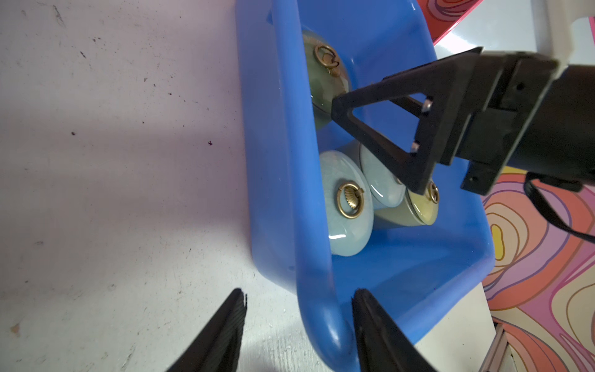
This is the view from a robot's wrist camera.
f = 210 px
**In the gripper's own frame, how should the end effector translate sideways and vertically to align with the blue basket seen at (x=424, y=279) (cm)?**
right by 10.7 and down by 6.0

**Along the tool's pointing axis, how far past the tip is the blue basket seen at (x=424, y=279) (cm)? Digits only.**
6.0

